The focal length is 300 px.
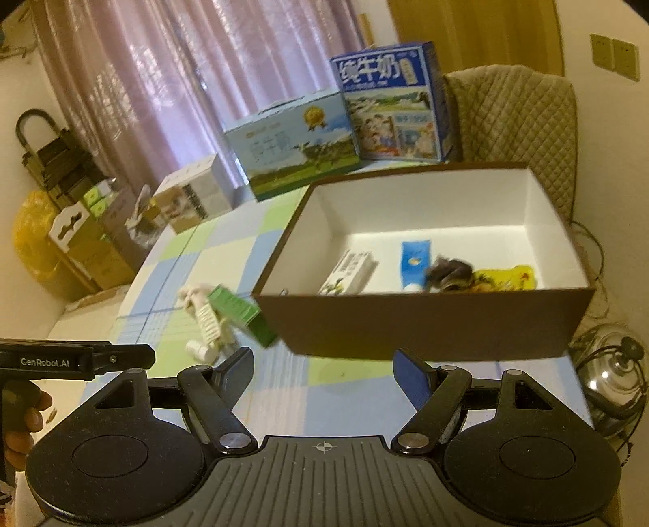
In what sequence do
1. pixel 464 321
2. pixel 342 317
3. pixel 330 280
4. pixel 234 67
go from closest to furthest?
1. pixel 464 321
2. pixel 342 317
3. pixel 330 280
4. pixel 234 67

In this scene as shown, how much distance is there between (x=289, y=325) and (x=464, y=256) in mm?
271

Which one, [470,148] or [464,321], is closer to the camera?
[464,321]

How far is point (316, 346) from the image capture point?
0.35 metres

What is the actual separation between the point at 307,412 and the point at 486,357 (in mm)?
208

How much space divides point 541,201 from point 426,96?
349 mm

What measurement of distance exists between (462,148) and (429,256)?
429mm

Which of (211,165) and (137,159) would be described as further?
(137,159)

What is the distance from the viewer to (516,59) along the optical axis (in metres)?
0.52

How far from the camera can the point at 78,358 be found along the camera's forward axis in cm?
13.1

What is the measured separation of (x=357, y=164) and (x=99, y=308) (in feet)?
4.40

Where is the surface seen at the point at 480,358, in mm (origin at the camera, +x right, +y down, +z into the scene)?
(171, 85, 294)

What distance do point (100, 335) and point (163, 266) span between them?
732 mm

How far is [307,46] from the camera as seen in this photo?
3.794 ft

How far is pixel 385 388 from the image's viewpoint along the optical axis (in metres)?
0.32

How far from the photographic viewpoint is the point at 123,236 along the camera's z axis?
46.75 inches

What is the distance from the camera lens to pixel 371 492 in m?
0.04

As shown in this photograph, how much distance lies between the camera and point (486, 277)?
0.35m

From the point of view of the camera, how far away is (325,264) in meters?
0.48

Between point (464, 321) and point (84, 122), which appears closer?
point (464, 321)

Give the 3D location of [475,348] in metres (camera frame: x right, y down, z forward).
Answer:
(0.157, 0.070, 0.281)

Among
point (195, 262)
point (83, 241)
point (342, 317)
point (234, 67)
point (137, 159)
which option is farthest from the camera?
point (137, 159)

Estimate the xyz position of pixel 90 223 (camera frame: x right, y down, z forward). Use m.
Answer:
(-1.179, -0.287, 1.183)
